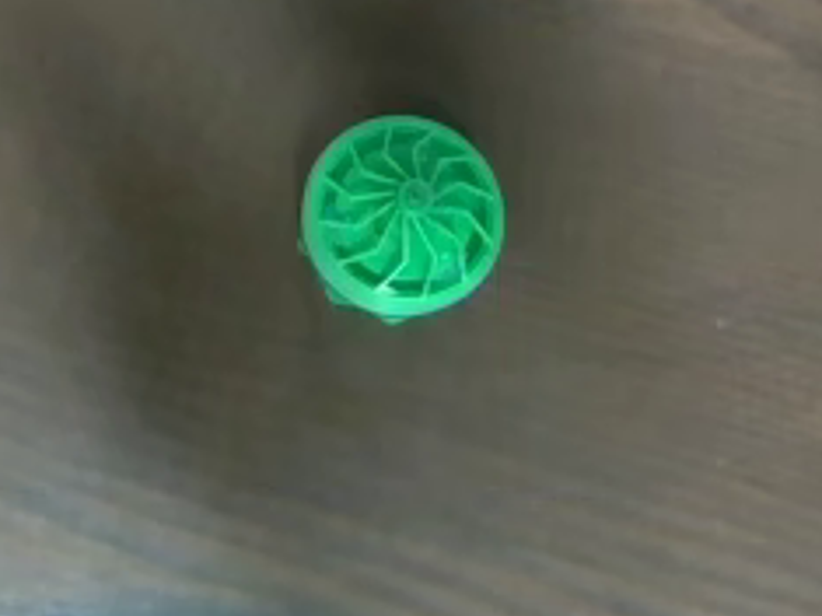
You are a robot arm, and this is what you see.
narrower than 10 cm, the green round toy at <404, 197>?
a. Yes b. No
a
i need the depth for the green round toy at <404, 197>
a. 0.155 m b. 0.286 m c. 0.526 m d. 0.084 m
b
